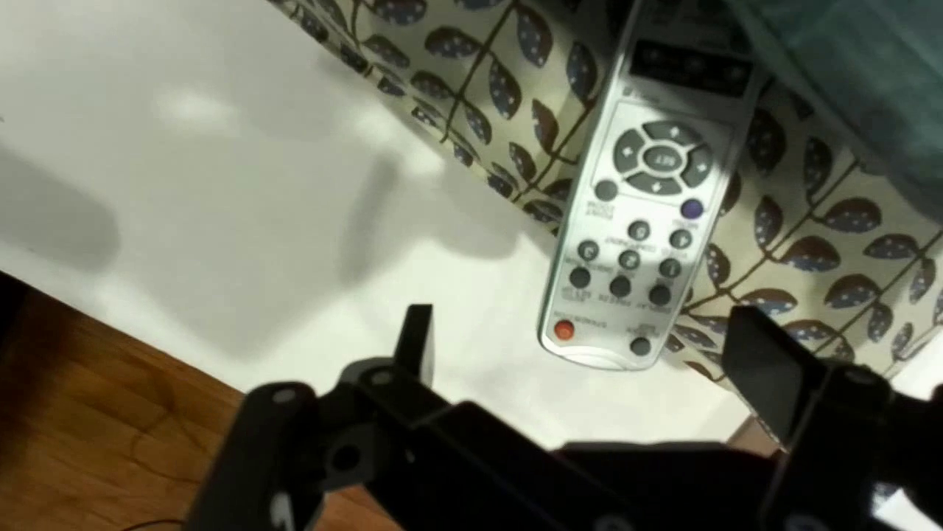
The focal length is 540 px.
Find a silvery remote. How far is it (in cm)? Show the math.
Position in the image: (686, 76)
Edges: (582, 159), (719, 204)
Size in the image = √((719 − 582)² + (204 − 159)²) = 144 px
True size ≈ 4.6 cm
Depth = focal length × true size ÷ size in the image = 540 × 4.6 ÷ 144 = 17.2 cm
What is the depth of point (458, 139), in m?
0.23
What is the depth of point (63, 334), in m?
0.87
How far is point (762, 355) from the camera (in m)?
0.14
